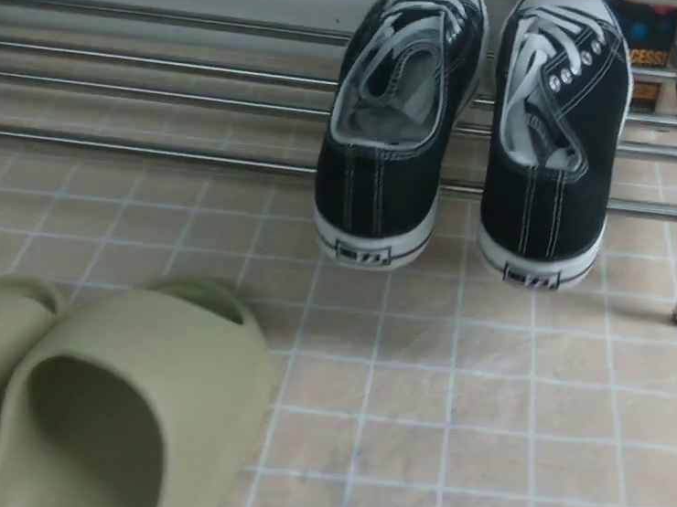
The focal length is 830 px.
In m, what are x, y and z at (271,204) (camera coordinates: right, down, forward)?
(-0.047, -0.035, 0.601)

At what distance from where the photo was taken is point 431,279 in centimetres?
54.2

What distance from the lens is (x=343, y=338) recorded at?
1.679 ft

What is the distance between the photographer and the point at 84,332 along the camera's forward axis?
426mm

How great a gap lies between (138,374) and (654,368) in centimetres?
29.1

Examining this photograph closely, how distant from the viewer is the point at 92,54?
2.315 ft

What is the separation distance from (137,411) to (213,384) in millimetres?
55

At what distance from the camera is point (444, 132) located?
1.432 ft

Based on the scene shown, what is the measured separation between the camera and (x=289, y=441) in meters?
0.464

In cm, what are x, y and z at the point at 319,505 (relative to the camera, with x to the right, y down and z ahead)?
(-0.9, 13.1, 43.6)

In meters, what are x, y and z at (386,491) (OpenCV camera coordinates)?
(0.025, 0.126, 0.439)

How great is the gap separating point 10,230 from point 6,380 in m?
0.190

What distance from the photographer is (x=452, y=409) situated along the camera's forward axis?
471 millimetres

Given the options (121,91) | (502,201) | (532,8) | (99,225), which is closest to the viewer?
(502,201)

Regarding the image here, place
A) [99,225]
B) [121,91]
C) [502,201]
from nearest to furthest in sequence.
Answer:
[502,201] → [99,225] → [121,91]

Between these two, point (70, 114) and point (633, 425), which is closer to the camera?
point (633, 425)

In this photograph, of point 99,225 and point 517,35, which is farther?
point 99,225

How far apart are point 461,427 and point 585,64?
219mm

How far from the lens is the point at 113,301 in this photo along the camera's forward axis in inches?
18.06

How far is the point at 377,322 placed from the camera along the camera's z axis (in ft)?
1.705

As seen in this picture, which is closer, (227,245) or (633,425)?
(633,425)

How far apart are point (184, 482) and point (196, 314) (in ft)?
0.328

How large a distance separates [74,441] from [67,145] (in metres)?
0.268
